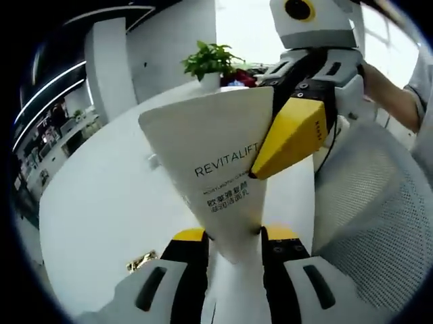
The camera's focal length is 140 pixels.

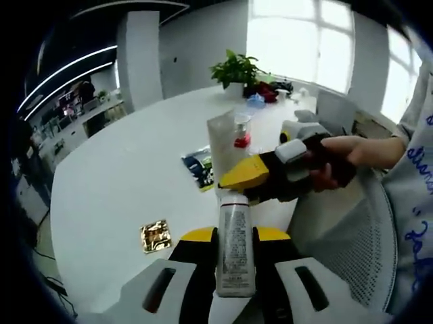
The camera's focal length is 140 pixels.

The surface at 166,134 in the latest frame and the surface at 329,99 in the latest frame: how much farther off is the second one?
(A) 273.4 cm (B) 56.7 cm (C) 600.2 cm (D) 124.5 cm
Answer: (B) 56.7 cm
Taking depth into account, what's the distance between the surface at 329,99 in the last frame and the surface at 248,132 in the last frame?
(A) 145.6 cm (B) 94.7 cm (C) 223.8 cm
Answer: (A) 145.6 cm
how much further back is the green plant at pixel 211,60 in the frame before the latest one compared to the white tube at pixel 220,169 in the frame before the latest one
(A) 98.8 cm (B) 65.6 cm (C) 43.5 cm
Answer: (B) 65.6 cm
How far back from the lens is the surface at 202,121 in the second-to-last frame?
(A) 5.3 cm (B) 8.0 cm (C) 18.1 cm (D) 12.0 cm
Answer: (A) 5.3 cm
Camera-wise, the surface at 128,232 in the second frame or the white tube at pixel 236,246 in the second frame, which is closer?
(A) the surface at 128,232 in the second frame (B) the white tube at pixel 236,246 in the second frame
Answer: (B) the white tube at pixel 236,246 in the second frame
